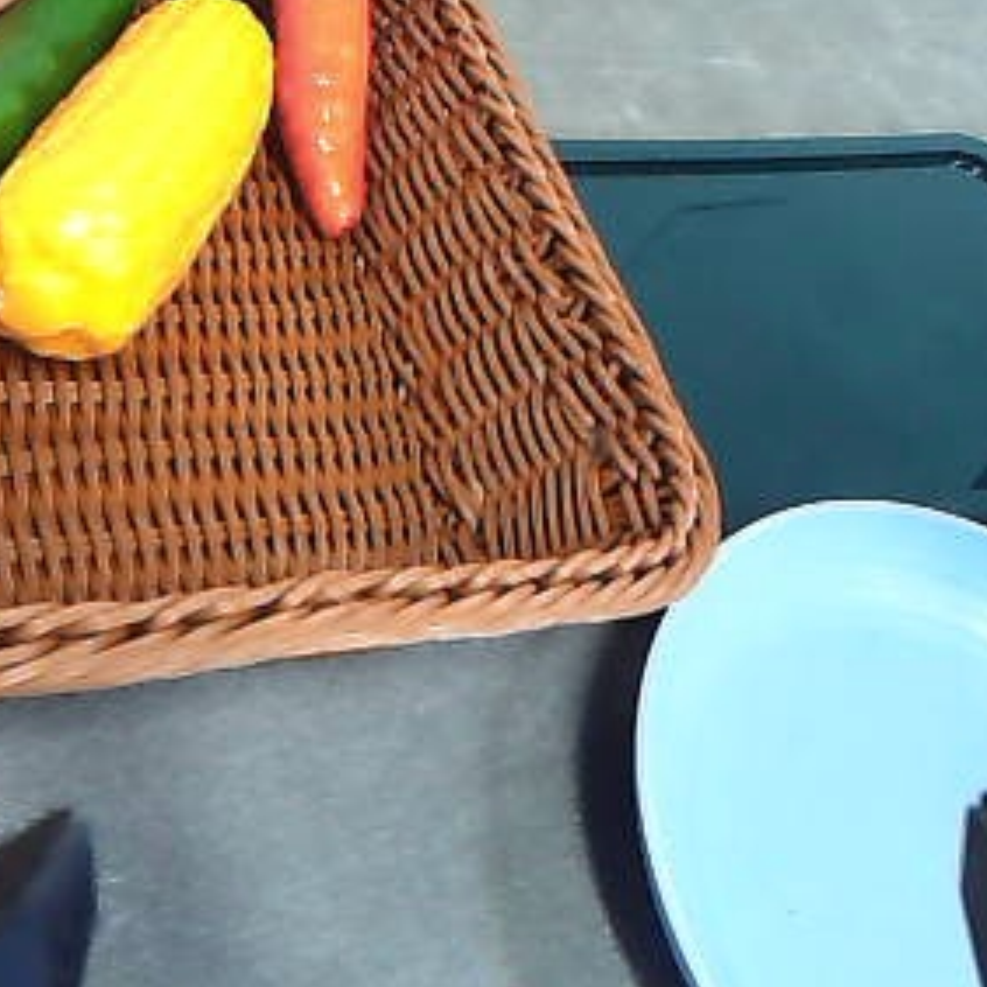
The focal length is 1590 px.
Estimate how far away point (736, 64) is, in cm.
59.4
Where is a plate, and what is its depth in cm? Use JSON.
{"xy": [876, 663], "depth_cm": 42.8}
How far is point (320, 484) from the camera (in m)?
0.382
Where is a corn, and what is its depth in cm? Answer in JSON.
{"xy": [99, 215], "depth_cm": 34.1}
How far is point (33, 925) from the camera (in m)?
0.108
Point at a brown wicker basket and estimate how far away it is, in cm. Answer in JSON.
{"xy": [404, 428], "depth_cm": 40.3}
